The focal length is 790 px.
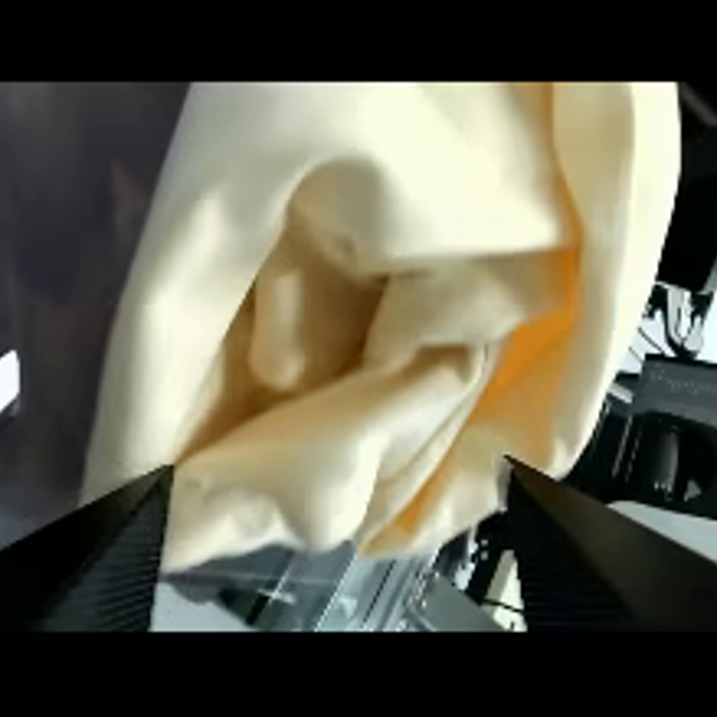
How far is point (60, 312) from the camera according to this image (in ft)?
0.500

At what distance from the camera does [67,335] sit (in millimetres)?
155

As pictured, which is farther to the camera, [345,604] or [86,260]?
[345,604]

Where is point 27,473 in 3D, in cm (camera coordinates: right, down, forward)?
(-6.6, 2.3, 15.5)

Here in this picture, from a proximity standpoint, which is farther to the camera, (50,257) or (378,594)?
(378,594)

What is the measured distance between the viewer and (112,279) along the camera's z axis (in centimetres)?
16.3

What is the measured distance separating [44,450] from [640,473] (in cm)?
49.5

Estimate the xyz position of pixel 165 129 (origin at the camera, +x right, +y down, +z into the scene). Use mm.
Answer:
(-41, -48, 165)

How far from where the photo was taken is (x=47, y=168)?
0.141 metres

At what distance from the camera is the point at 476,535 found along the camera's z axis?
2.098ft

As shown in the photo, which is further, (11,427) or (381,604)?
(381,604)

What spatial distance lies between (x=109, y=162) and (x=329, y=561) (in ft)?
0.860

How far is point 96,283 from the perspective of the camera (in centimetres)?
15.8

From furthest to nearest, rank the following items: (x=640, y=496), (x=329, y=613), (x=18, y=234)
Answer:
1. (x=640, y=496)
2. (x=329, y=613)
3. (x=18, y=234)

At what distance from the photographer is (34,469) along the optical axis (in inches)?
6.18

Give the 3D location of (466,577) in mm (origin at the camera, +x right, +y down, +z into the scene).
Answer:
(88, 178, 638)

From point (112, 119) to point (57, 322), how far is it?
0.134 feet

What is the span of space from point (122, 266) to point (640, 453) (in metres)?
0.494

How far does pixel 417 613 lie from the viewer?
470 mm

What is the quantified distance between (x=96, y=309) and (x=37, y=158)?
3.4 cm

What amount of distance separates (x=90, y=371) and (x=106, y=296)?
1.6cm

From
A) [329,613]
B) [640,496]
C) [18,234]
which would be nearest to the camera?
[18,234]

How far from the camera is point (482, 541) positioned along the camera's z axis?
0.651 meters
